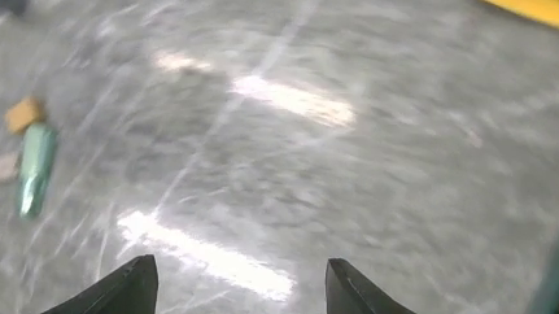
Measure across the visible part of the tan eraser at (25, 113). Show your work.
Real size ≈ 3.7 cm
Edges: (8, 124), (42, 104)
Size in pixels = √((42 - 8)² + (124 - 104)²) = 39 px
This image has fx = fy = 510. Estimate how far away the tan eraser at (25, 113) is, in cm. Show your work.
Distance from the camera = focal length · real size / size in pixels = 510 · 3.7 / 39 = 48.4 cm
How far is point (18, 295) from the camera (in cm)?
48.2
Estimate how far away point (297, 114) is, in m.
0.38
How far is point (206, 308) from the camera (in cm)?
41.0
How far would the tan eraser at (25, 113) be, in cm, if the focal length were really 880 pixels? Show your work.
Distance from the camera = focal length · real size / size in pixels = 880 · 3.7 / 39 = 83.5 cm
